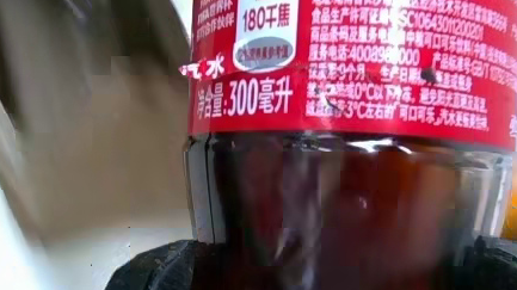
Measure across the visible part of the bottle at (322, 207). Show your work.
Actual span: about 6.0 cm
Endpoints: (191, 205), (502, 211)
Span in the image = sqrt((502 - 191)^2 + (211 - 205)^2) = 311 px
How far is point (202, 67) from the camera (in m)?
0.086
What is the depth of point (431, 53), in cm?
7.5
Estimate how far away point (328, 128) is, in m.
0.073
